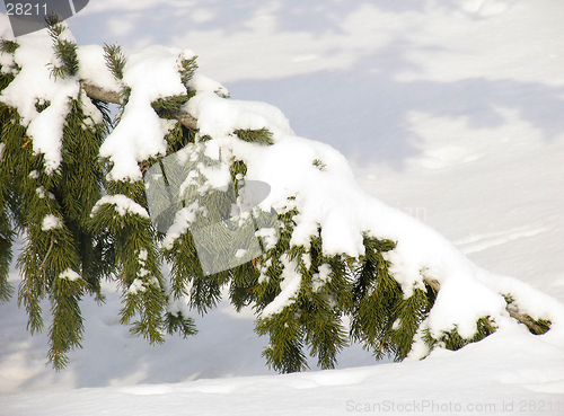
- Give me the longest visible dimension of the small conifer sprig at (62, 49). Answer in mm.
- Approx. 100 millimetres.
